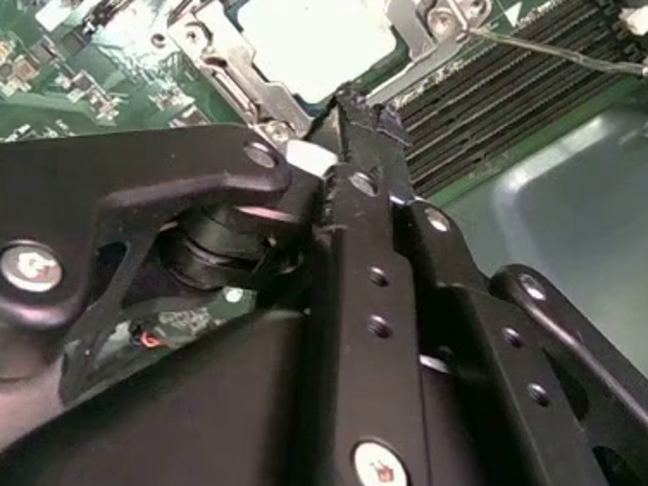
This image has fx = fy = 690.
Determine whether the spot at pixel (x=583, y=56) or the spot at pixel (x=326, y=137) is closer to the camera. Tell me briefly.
Should be the spot at pixel (x=326, y=137).
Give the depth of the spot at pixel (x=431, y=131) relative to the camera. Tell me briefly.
Estimated at 250 mm.
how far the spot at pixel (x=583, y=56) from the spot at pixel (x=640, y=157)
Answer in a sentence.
I'd say 40 mm.
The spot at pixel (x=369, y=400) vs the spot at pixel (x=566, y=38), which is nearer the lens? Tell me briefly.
Going with the spot at pixel (x=369, y=400).
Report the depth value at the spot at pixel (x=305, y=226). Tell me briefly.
Around 114 mm.
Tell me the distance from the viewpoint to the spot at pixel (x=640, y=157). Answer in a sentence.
I'd estimate 232 mm.
